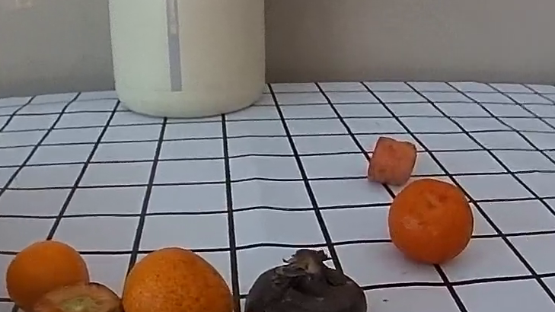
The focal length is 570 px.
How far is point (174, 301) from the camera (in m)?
0.183
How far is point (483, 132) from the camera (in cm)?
40.6
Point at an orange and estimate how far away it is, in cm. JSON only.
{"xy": [431, 221], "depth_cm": 23.3}
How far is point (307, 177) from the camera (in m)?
0.343
